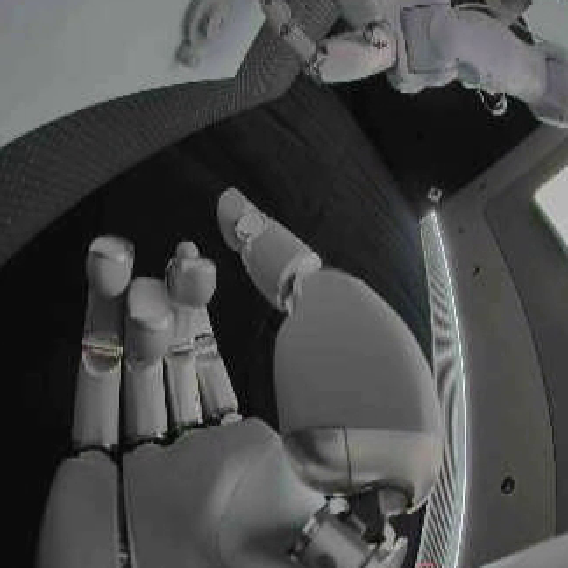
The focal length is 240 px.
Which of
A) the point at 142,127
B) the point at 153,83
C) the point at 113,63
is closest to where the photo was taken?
the point at 113,63

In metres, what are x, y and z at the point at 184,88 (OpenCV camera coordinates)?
(-0.121, -0.206, 0.248)

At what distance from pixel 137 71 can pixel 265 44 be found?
0.28m

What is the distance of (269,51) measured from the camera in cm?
37.0

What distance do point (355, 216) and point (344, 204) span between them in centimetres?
10.2

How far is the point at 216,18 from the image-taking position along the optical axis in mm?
168

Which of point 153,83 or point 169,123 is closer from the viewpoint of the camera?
point 153,83

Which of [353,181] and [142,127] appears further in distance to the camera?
[353,181]

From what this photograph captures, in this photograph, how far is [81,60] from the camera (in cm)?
9.5

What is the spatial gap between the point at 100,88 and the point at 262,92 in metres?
0.47

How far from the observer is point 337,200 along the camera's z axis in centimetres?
153.4

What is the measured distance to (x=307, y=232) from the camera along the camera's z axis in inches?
49.27

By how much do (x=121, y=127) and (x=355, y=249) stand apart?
1414 mm

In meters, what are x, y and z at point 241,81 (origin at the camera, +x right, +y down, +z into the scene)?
(-0.070, -0.304, 0.374)

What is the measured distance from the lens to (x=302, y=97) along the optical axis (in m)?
1.76

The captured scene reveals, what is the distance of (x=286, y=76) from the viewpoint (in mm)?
573

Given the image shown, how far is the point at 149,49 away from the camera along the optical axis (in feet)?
0.48
